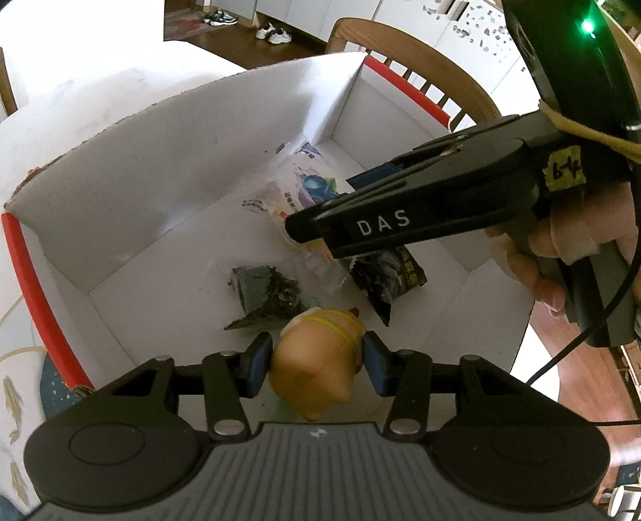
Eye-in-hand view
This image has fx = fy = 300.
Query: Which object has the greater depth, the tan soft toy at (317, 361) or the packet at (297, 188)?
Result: The packet
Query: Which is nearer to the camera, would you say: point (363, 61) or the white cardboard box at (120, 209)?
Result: The white cardboard box at (120, 209)
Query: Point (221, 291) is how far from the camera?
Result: Approx. 8.0 in
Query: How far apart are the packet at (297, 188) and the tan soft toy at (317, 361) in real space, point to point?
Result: Approx. 4.4 in
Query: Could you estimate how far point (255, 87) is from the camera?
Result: Approx. 6.4 in
